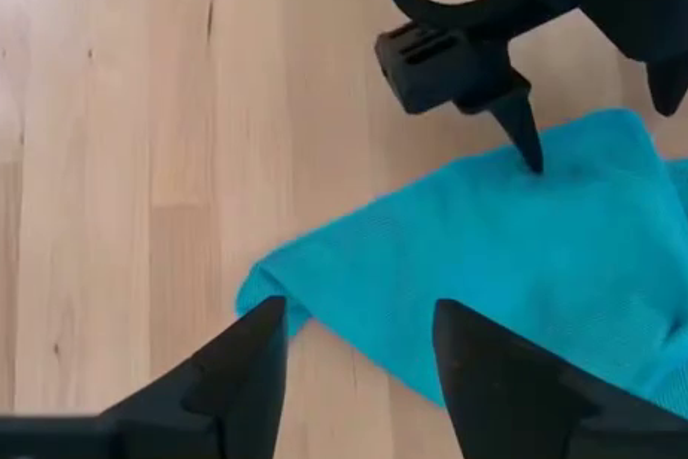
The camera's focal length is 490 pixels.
(1) Lateral offset, tool tip to the teal towel located at (620, 255)? (in centimetres)
Solution: Approximately 14.4 cm right.
(2) What's the camera depth reading for the teal towel located at (620, 255)? (in centimetres)
Solution: It's about 24.8 cm away.
